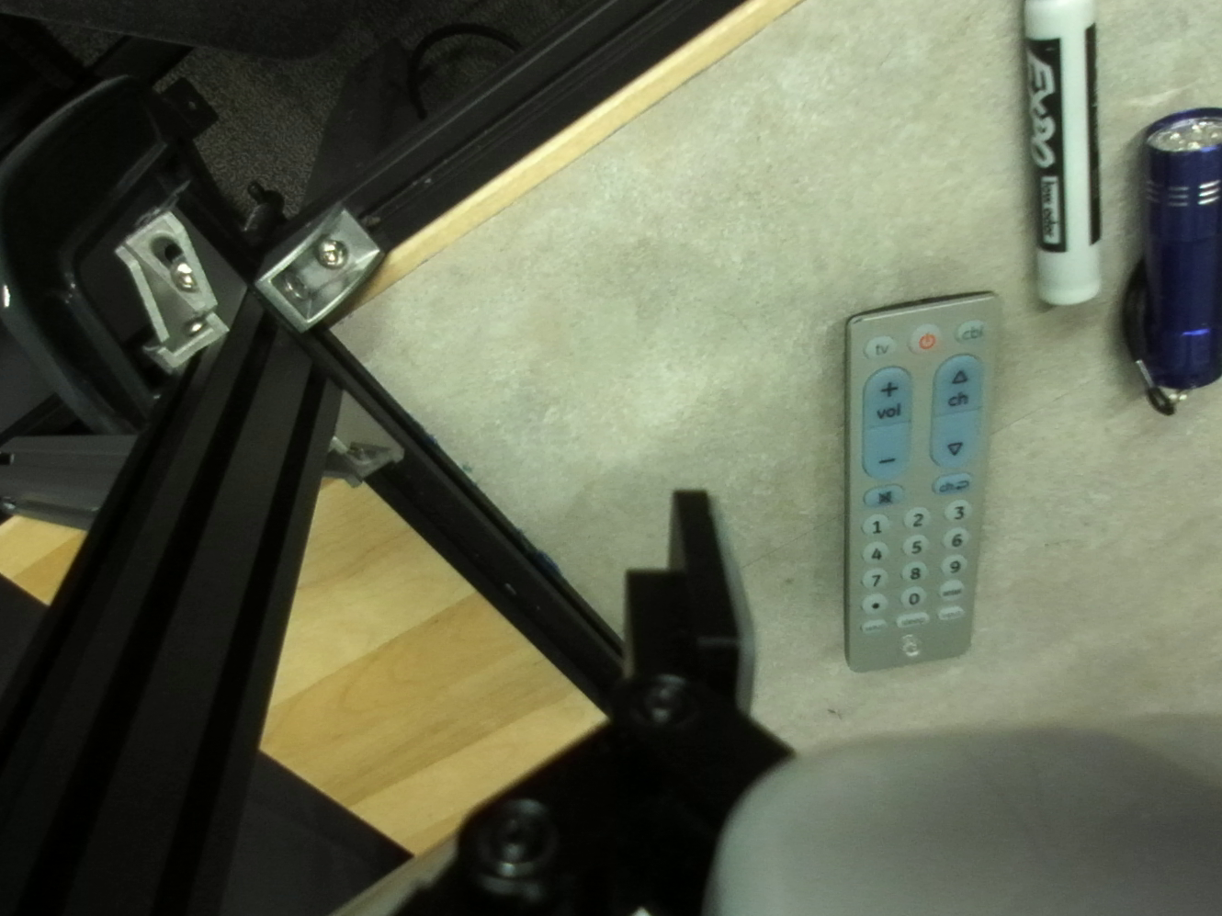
Before I do anything, I need to know how wide the grey remote is. Use a full sentence. The width across the grey remote works out to 4.8 cm.
What depth does the camera see the grey remote at? Use a full sentence. The grey remote appears at a camera distance of 33.7 cm.
